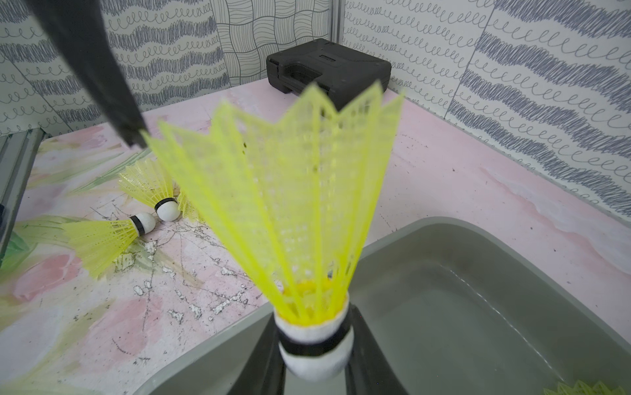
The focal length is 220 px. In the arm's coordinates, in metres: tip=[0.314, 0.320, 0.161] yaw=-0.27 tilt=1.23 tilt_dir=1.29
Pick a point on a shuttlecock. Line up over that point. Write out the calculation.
Shuttlecock: pixel (145, 181)
Where the gripper would land: (308, 372)
Offset right in the image ≈ -0.221 m
Offset up in the image ≈ 0.182 m
Image right, in the arm's axes = (cos(yaw), sin(yaw)) = (cos(-0.27), sin(-0.27)) = (0.964, -0.267)
Image up, in the arm's axes = (-sin(yaw), cos(yaw)) = (0.267, 0.964)
Move = offset right × image right + offset up × image up = -0.221 × (0.964, -0.267) + 0.182 × (0.267, 0.964) = (-0.164, 0.234) m
Goal = tip + move = (0.314, 0.320) + (-0.164, 0.234) = (0.150, 0.554) m
Distance to move = √((-0.164)² + 0.234²) = 0.286 m
Lined up before moving (within 0.02 m)? 0.286 ≥ 0.02, so no
